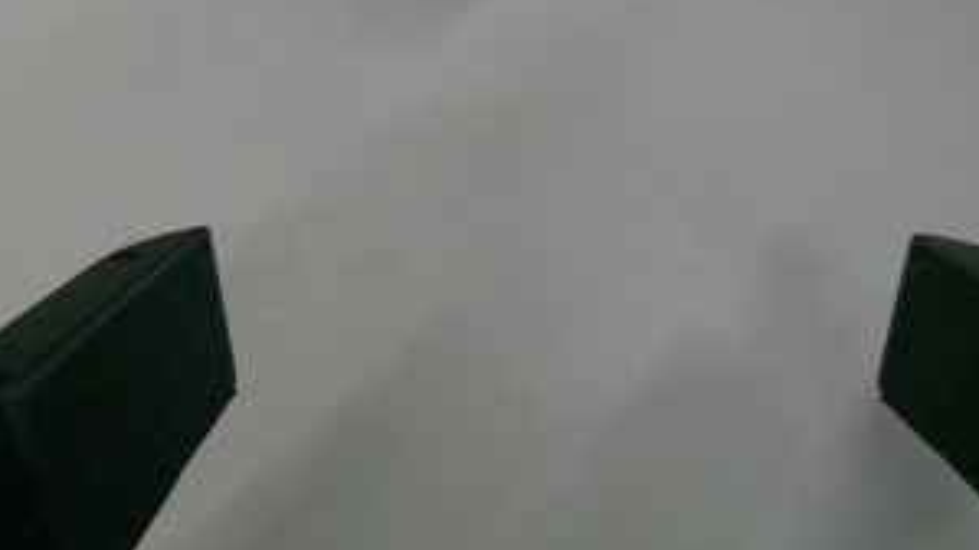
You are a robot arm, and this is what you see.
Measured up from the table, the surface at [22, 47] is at 0 mm.
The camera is 117 mm above the table.
